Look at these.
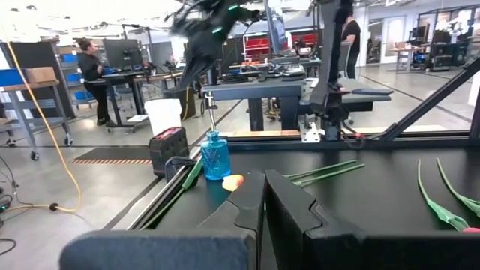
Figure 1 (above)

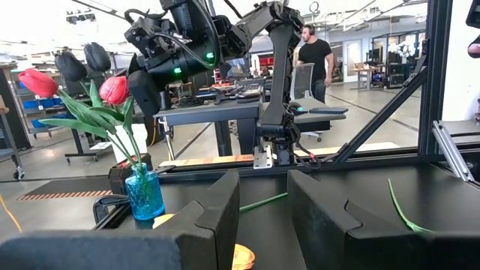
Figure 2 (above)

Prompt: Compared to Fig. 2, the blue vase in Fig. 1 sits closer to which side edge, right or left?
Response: right

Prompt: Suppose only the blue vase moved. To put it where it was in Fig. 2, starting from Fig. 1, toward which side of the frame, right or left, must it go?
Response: left

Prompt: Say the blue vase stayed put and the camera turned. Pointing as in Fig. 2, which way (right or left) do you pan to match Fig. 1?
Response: left

